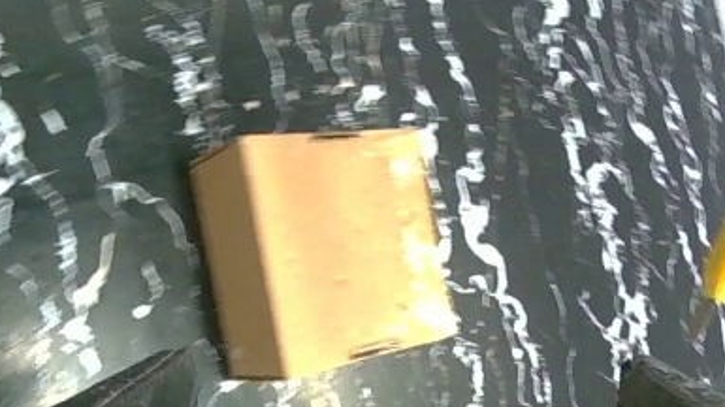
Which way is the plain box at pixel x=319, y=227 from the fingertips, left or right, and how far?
left: 4.2 cm

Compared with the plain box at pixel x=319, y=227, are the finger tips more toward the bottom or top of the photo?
bottom

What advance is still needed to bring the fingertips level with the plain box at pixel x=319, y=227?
about 15.8 cm

